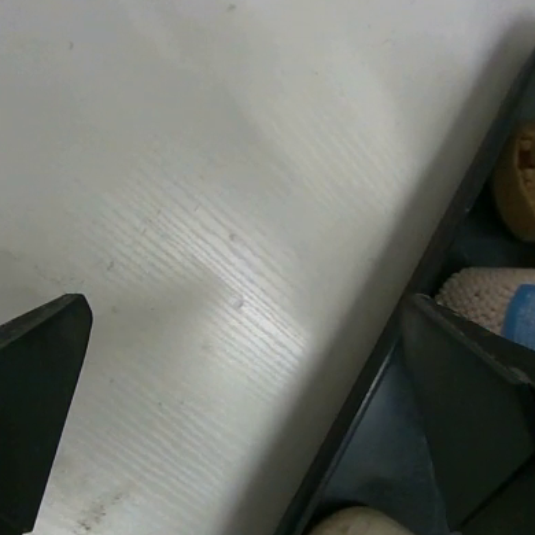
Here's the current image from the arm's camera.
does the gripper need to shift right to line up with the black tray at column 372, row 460 yep
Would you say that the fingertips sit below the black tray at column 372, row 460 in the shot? nope
